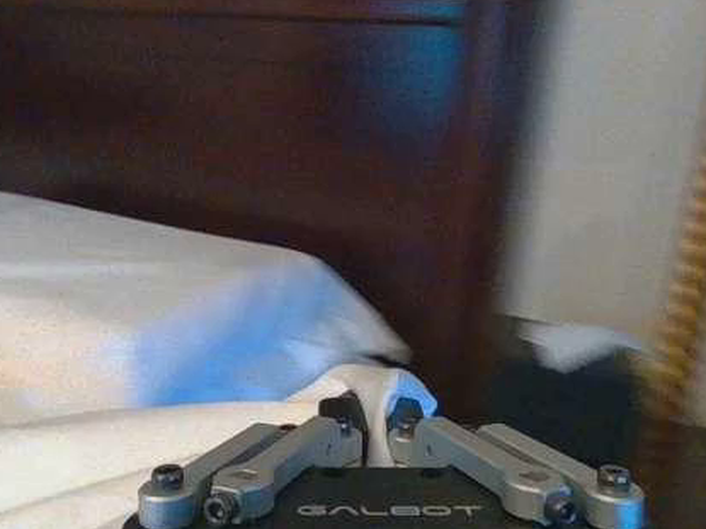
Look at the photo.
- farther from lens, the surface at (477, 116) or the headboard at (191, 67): headboard at (191, 67)
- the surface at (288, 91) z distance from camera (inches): 30
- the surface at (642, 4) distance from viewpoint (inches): 33
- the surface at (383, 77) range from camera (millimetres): 722
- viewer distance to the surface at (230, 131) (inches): 32
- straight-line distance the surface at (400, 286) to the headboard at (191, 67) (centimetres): 37
